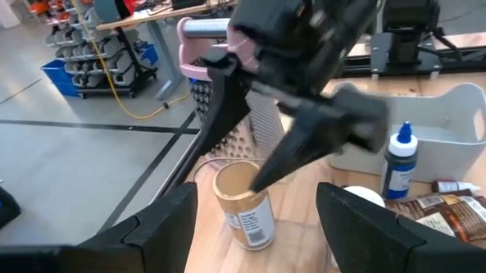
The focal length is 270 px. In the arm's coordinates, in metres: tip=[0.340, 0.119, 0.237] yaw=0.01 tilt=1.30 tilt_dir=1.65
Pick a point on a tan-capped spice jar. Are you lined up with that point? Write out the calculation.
Tan-capped spice jar: at (245, 206)
Where the gripper would land, going straight down: below the image
Gap right in the image ≈ -0.032 m
Gap up in the image ≈ 0.117 m
Image right, in the arm's axes = (cos(yaw), sin(yaw)) = (cos(0.01), sin(0.01)) = (1.000, 0.010)
Image up, in the arm's axes = (-sin(yaw), cos(yaw)) = (-0.010, 1.000)
Move = gap right × image right + gap up × image up = -0.032 × (1.000, 0.010) + 0.117 × (-0.010, 1.000) = (-0.033, 0.117) m
Target = tip + move = (0.340, 0.119) + (-0.033, 0.117) = (0.307, 0.236) m
Distance to move = √((-0.033)² + 0.117²) = 0.122 m
Lined up (within 0.02 m)? 0.122 ≥ 0.02, so no
